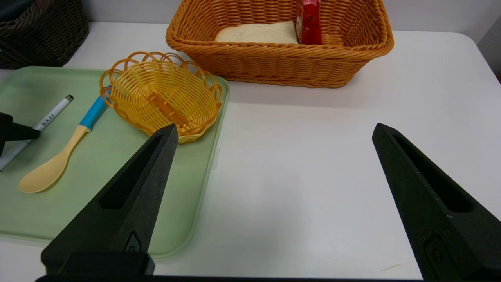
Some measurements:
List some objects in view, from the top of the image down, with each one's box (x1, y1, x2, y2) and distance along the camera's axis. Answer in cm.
brown wicker basket: [166, 0, 393, 87], 40.1 cm
brown wicker basket: [0, 0, 89, 69], 40.0 cm
red snack package: [296, 0, 322, 45], 36.4 cm
bread slice: [215, 21, 298, 44], 41.2 cm
yellow wicker basket: [99, 52, 222, 143], 37.2 cm
green tray: [0, 67, 229, 257], 40.3 cm

